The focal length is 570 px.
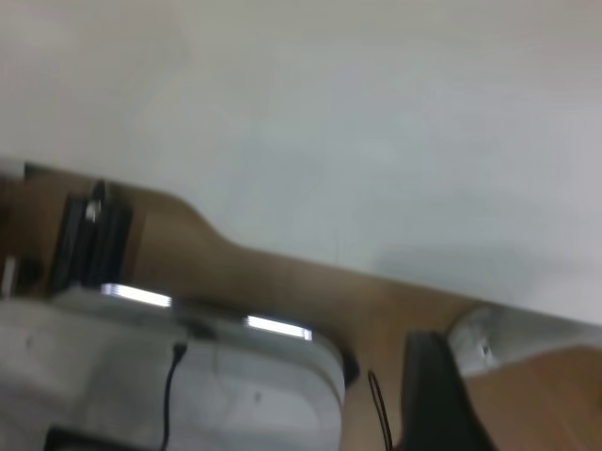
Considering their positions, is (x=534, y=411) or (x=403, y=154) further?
(x=534, y=411)

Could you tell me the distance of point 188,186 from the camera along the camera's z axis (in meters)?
0.400

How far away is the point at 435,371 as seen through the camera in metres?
0.104

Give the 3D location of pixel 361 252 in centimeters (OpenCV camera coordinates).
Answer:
(4.5, 1.5, 38.8)

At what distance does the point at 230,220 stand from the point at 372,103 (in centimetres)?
12.5

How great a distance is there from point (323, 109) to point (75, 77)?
0.581 ft

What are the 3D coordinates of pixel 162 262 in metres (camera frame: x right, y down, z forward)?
(-0.218, 0.053, 0.935)

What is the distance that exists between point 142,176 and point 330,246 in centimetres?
14.1

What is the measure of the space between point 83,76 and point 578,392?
791mm

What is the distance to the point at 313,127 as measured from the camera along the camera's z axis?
0.392 metres

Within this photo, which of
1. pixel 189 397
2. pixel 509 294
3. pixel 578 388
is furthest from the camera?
pixel 578 388

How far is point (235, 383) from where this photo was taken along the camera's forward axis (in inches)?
27.14

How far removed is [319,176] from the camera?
39.1 cm

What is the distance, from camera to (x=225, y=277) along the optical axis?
3.058ft

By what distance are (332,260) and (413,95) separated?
12.4cm

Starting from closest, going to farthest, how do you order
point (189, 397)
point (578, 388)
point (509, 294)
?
point (509, 294), point (189, 397), point (578, 388)

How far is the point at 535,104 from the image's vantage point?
0.379 m

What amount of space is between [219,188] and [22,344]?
0.456 metres

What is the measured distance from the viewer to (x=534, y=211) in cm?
37.8

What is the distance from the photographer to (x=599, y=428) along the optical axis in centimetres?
84.5

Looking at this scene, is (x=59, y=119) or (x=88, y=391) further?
(x=88, y=391)

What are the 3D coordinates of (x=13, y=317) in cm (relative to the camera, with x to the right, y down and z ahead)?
(-34.9, 10.8, 71.5)

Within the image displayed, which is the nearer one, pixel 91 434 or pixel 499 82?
pixel 499 82
